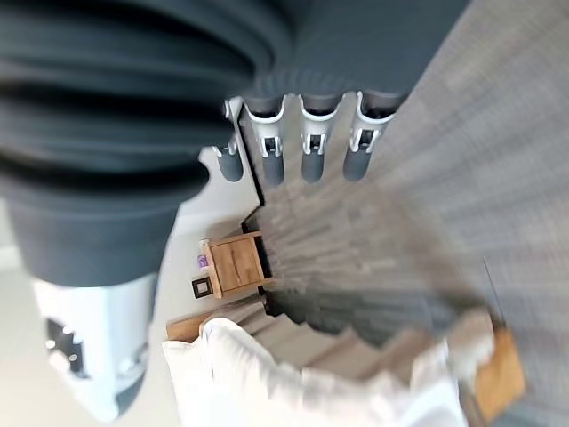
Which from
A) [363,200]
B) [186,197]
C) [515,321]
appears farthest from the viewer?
[363,200]

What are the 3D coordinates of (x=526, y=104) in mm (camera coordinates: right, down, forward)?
(498, -243, 547)

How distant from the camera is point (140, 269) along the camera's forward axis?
8.8 cm

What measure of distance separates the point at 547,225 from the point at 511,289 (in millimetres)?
167

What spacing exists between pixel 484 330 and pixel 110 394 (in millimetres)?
738

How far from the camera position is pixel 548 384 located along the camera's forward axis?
0.60 m

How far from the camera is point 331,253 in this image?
4.191ft

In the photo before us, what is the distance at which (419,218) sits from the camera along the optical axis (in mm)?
821

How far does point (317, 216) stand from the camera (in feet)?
4.35

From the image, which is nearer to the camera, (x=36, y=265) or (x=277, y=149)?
(x=36, y=265)

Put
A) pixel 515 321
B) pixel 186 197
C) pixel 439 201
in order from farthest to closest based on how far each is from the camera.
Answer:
pixel 439 201 → pixel 515 321 → pixel 186 197

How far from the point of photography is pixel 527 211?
0.58m

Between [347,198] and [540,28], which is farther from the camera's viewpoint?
[347,198]

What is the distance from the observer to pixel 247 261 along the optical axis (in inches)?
79.96

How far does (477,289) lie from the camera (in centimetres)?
70.8

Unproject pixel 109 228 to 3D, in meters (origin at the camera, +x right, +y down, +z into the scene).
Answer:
(-0.041, 0.000, 0.072)

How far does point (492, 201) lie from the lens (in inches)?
25.24

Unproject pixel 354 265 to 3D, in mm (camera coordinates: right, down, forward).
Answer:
(335, 152, 1143)

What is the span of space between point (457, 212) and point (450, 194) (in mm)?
49

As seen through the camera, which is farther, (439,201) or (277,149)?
(439,201)

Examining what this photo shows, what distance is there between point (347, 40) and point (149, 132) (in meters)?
0.06

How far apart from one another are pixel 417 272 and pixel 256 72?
930 mm

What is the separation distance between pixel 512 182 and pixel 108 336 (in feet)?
2.52
